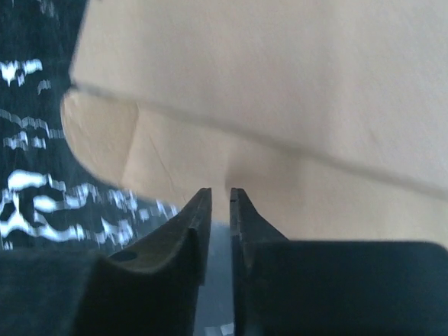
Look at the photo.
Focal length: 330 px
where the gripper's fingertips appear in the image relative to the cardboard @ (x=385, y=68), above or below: below
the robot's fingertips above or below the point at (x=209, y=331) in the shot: above
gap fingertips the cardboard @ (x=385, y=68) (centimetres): 8.4
